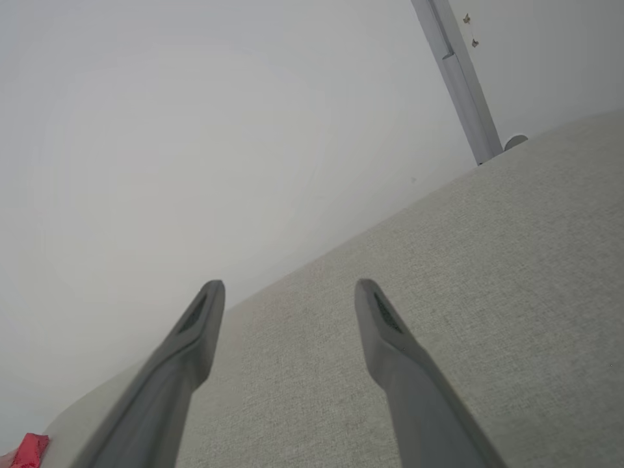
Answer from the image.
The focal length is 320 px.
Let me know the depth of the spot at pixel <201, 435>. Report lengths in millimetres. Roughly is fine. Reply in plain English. That's 292mm.
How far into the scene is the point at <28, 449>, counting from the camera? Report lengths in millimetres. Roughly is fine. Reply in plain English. The depth is 457mm.
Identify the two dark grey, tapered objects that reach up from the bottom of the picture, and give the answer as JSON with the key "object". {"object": "gripper fingers"}
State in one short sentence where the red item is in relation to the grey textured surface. The red item is at the left edge of the grey textured surface.
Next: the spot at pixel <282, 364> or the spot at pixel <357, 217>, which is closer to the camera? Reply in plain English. The spot at pixel <282, 364> is the nearer one.
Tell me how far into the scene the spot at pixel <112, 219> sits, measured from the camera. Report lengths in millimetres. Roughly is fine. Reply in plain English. Approximately 549mm.
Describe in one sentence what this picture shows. A tilted wrist-camera view shows two grey gripper fingers over a grey textured surface, with a pale wall behind, a bit of something red at the lower left and a grey vertical strip at the upper right.
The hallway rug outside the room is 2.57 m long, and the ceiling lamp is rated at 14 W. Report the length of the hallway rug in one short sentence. The hallway rug is 2.57 m long.
